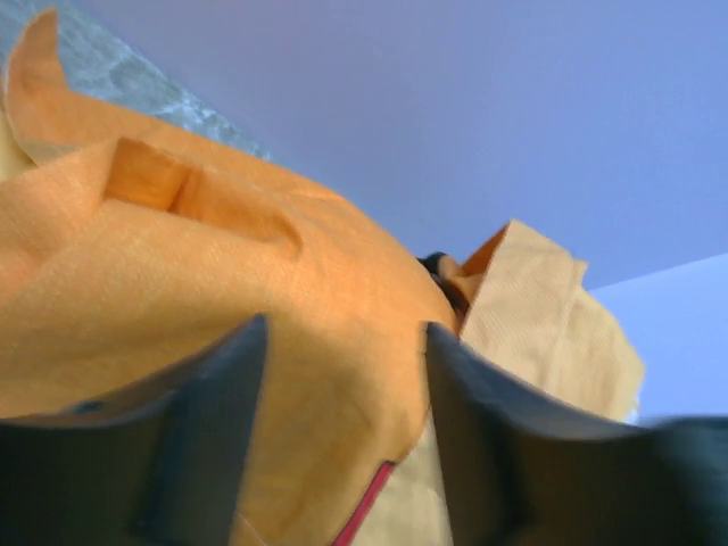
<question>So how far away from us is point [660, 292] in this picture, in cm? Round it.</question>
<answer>79</answer>
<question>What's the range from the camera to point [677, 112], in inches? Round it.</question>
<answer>21</answer>
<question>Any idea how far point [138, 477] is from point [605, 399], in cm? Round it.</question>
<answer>27</answer>
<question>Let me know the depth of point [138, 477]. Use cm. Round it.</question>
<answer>7</answer>
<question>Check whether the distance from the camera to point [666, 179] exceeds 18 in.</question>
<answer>Yes</answer>
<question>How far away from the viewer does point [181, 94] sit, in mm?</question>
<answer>506</answer>
